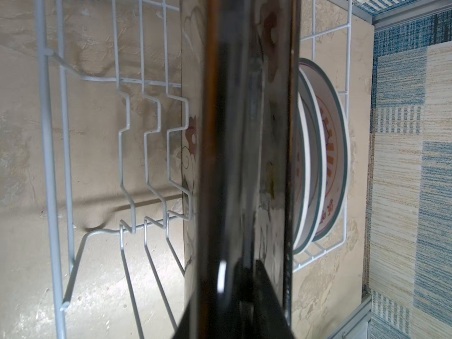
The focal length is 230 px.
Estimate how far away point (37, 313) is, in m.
0.221
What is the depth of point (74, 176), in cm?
23.2
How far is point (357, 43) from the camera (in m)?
0.536
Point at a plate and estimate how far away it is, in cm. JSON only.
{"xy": [334, 127], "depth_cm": 19.1}
